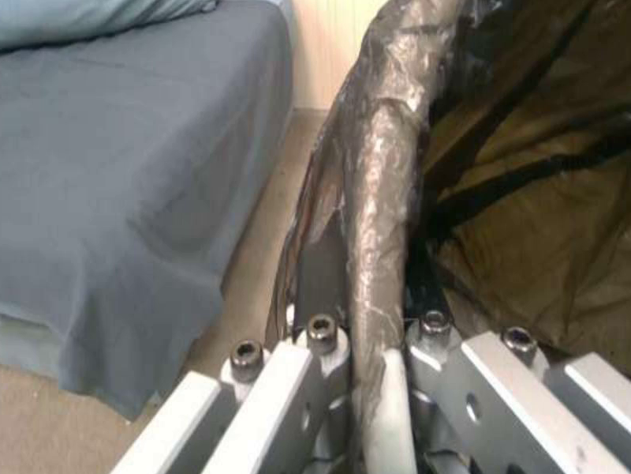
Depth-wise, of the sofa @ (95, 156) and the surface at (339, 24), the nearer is the sofa @ (95, 156).
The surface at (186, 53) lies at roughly 29.7 in from the camera.
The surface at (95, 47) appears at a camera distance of 32.0 in.
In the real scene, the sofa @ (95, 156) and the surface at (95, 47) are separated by 14.9 in, point to point.
